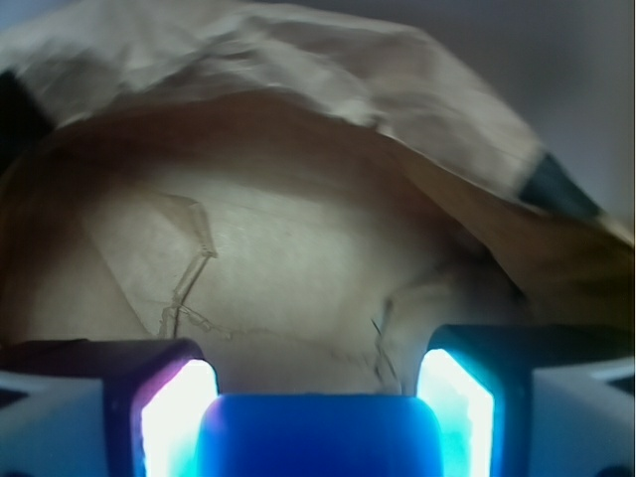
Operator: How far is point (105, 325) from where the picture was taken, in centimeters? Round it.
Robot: Roughly 15 centimeters.
